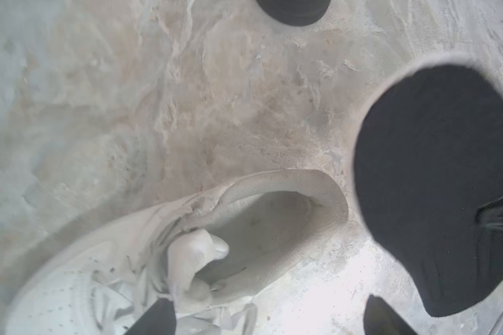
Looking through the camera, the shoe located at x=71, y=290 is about 19.3 cm away.
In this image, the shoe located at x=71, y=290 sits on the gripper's left.
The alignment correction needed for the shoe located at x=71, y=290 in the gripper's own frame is 14.2 cm left and 8.1 cm down.
